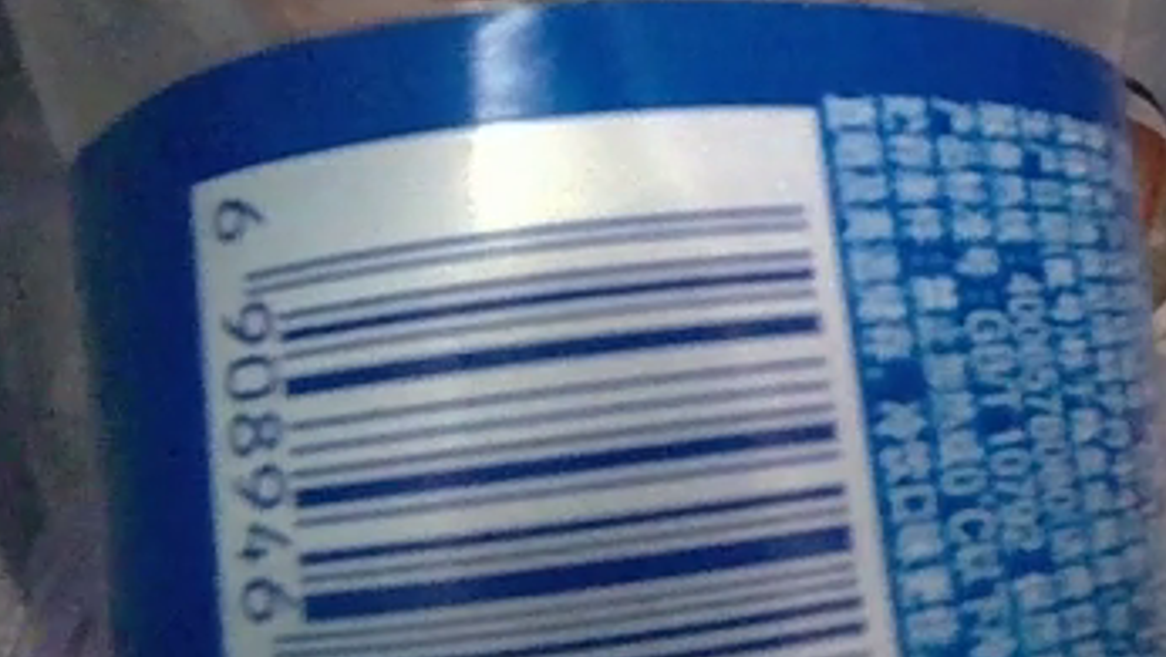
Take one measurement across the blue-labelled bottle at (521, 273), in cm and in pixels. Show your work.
True size: about 5.3 cm
Opposite edges: (88, 309), (1136, 224)
Size in the image = sqrt((1136 - 88)^2 + (309 - 224)^2) = 1051 px
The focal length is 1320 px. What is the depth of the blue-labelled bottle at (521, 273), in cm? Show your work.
Depth = focal length * true size / size in the image = 1320 * 5.3 / 1051 = 6.7 cm
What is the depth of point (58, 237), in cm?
19.7
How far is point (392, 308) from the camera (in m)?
0.05
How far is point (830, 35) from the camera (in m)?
0.06
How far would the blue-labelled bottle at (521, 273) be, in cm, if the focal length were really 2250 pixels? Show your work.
Depth = focal length * true size / size in the image = 2250 * 5.3 / 1051 = 11.3 cm
